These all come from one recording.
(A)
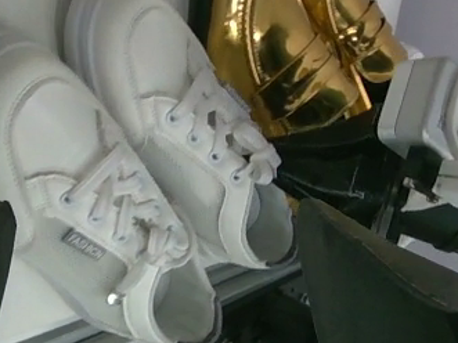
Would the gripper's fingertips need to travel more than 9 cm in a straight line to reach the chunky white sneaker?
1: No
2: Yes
2
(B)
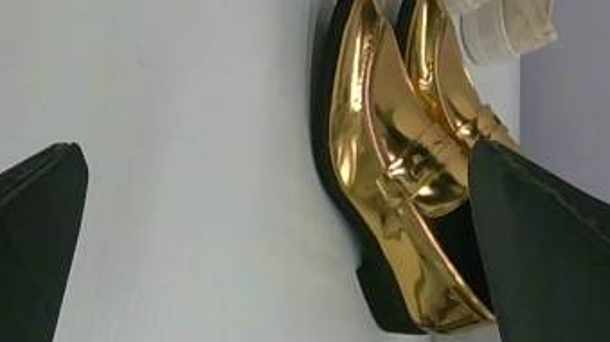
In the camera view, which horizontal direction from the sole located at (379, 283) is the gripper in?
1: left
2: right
1
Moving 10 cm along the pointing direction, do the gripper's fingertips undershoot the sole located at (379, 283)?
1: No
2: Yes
2
